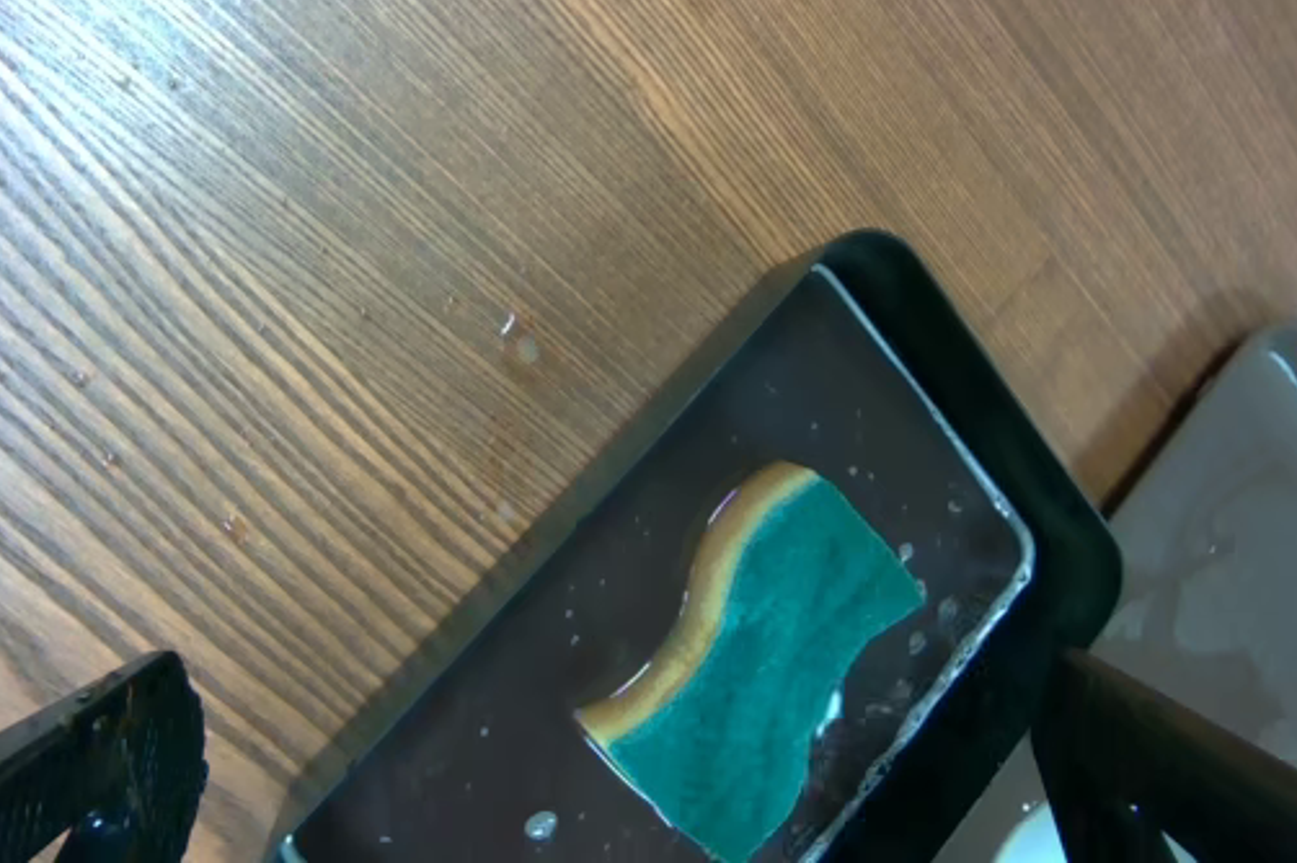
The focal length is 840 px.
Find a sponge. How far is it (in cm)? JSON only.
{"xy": [771, 644], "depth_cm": 26.7}
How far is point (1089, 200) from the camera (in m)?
0.344
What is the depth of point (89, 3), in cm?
21.5
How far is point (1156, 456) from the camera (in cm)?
36.8
